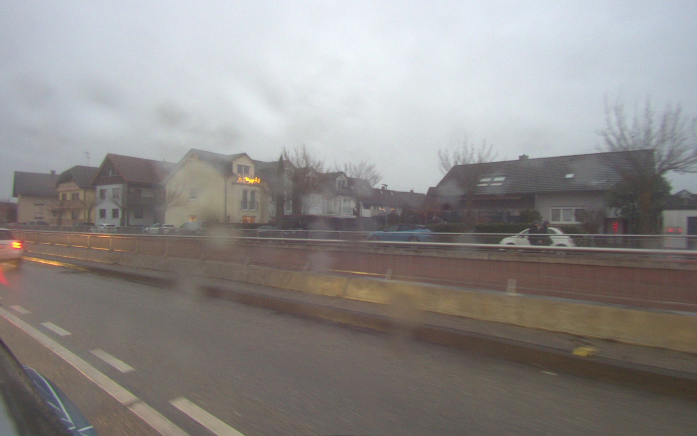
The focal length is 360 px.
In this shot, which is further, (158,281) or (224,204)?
(224,204)

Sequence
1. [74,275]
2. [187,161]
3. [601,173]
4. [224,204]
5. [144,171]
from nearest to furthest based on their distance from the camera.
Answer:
[74,275] < [601,173] < [224,204] < [187,161] < [144,171]

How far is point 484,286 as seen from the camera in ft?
43.5

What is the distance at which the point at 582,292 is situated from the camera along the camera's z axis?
37.3 feet

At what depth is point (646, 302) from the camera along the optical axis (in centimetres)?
1036

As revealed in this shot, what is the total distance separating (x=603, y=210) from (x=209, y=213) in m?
36.2

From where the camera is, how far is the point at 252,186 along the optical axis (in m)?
39.9

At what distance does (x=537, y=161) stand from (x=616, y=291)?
27876 mm

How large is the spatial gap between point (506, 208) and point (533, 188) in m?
3.65

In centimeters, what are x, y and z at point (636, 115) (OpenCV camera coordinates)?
(1070, -357, 1318)

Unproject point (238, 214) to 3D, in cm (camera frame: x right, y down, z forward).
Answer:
(-1102, -17, 3824)

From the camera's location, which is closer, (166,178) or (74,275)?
(74,275)

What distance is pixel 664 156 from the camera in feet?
36.2

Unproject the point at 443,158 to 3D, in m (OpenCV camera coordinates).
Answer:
(4.47, -2.53, 16.16)

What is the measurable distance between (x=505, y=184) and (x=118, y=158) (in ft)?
162

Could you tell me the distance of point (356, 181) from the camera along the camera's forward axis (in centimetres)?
1792

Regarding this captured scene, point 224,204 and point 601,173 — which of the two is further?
point 224,204

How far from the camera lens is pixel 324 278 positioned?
18.0m

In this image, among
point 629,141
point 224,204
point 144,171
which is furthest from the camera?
point 144,171

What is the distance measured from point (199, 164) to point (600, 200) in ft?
125

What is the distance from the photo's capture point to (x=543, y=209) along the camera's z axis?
3074 cm

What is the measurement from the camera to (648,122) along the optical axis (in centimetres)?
1267

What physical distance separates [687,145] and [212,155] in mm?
40092
